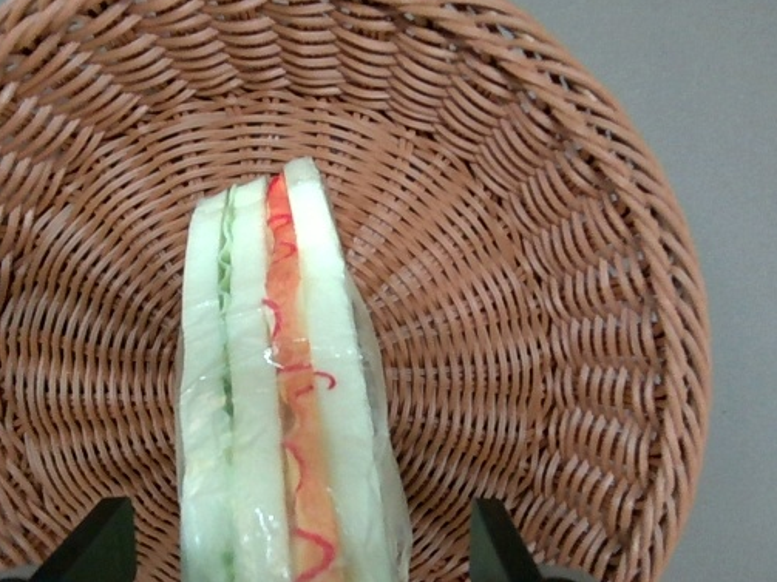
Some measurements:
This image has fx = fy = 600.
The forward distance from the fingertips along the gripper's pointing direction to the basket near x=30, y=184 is 7.1 centimeters.
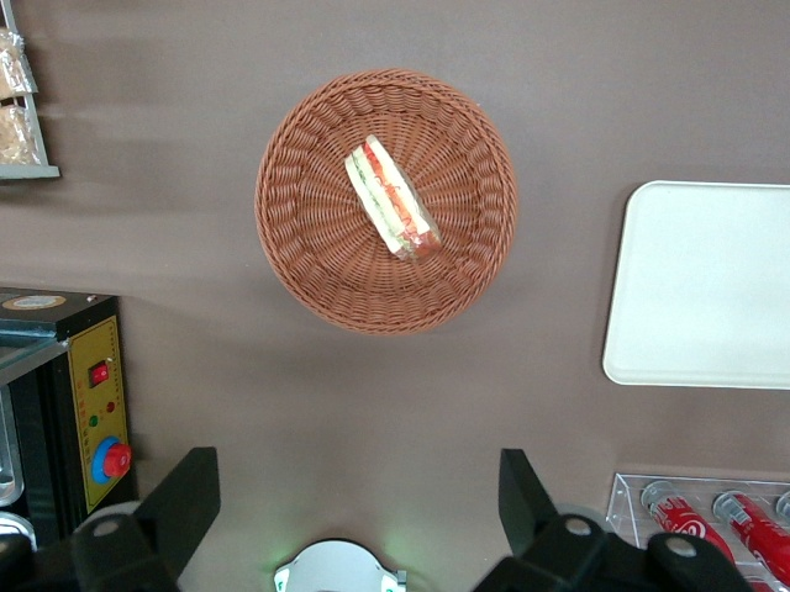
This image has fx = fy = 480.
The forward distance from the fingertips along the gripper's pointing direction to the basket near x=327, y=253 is 44.1 centimeters.
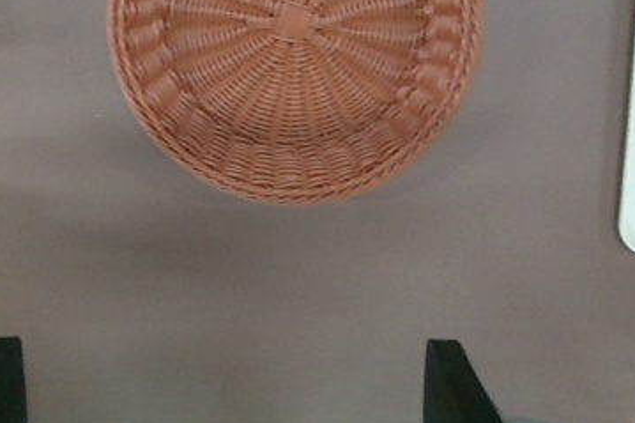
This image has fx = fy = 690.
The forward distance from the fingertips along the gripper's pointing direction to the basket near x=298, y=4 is 43.2 centimeters.
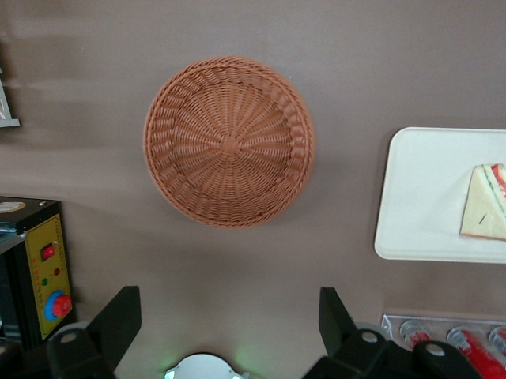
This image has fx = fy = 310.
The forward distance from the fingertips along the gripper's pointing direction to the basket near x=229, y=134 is 41.3 centimeters.
